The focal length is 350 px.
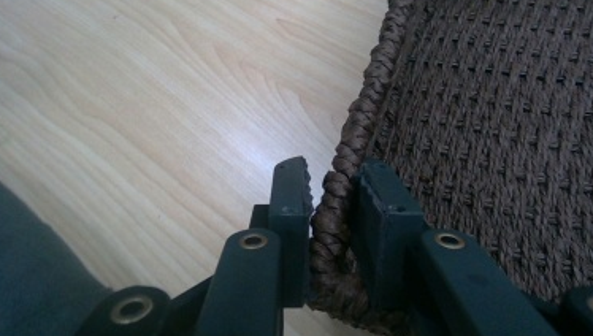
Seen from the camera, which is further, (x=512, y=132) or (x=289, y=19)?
(x=289, y=19)

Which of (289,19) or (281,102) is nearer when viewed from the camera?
(281,102)

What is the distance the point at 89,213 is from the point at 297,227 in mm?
214

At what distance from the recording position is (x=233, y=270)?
0.209 feet

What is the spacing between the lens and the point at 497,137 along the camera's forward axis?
195mm

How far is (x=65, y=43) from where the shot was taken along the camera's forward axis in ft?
1.062

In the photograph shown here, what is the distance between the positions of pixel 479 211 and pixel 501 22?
140 mm

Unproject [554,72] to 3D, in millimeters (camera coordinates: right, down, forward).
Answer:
(159, -59, 210)

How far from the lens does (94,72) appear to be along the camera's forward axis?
30.1cm

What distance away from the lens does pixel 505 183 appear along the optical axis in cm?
18.3

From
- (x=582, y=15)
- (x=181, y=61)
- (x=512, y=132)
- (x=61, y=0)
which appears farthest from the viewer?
(x=61, y=0)

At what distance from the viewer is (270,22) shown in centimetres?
30.0

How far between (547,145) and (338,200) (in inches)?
5.96

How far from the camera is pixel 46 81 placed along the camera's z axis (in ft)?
0.994

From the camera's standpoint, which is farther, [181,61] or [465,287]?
[181,61]

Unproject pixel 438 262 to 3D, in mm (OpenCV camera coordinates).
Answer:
(27, 18, 65)

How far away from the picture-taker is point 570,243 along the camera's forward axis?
166 mm

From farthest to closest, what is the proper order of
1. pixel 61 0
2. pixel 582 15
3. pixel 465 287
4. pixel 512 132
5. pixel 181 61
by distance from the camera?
pixel 61 0 > pixel 181 61 > pixel 582 15 > pixel 512 132 > pixel 465 287

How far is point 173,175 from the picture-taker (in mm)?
242

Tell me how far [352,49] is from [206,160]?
5.64 inches

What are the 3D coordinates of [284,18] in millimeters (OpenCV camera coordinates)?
(-10, -131, 300)

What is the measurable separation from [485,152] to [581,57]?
0.097 meters

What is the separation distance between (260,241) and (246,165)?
168mm
